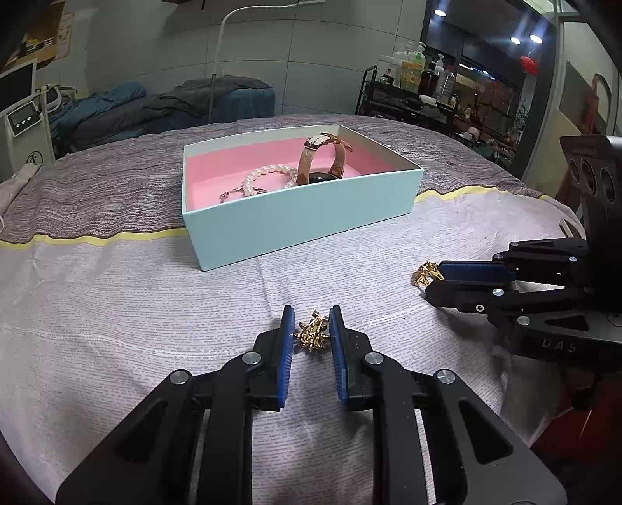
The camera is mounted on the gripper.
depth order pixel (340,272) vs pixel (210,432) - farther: pixel (340,272)
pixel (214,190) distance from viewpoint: 9.2 inches
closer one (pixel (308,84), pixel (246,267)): pixel (246,267)
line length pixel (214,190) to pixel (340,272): 6.4 inches
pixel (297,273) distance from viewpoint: 6.2 inches
